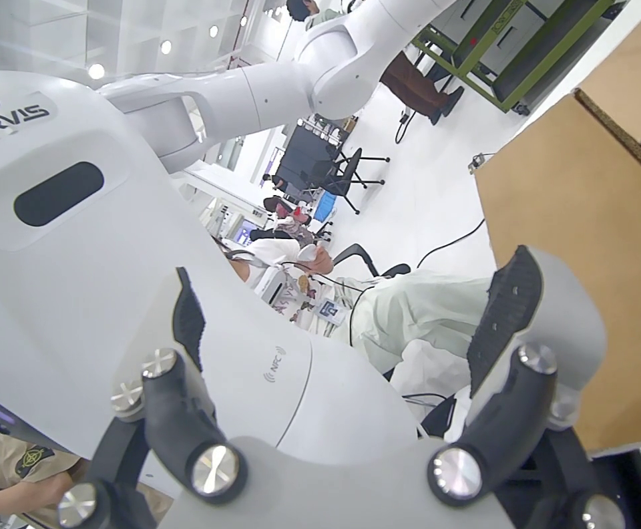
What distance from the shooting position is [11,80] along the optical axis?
0.232 meters

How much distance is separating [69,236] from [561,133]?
40.1 centimetres

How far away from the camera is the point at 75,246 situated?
23.3 centimetres

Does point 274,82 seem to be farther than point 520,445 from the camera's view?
Yes

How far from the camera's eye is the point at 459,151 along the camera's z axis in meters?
2.234

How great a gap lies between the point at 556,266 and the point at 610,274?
0.145 m

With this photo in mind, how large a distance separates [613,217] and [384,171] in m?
3.765

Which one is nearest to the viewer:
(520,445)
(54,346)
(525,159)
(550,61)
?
(520,445)

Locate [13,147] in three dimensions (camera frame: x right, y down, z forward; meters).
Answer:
(-0.200, -0.076, 0.207)

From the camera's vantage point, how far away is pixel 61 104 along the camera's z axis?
0.243 m

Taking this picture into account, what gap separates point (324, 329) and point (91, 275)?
892 mm

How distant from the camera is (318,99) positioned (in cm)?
46.3

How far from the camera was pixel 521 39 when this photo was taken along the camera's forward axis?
150.2cm

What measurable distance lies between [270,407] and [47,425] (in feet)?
0.533

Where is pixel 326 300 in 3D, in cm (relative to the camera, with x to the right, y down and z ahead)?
(1.1, 13.2, 116.7)

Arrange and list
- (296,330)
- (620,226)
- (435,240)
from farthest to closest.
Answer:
(435,240) → (296,330) → (620,226)

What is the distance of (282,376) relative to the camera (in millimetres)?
316

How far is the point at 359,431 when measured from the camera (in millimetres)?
337

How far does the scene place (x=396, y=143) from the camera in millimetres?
3807

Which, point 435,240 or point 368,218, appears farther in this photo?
point 368,218

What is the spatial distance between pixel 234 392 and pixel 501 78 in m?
2.074

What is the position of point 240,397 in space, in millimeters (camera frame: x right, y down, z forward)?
(-73, 118, 290)

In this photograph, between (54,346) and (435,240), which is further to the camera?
(435,240)
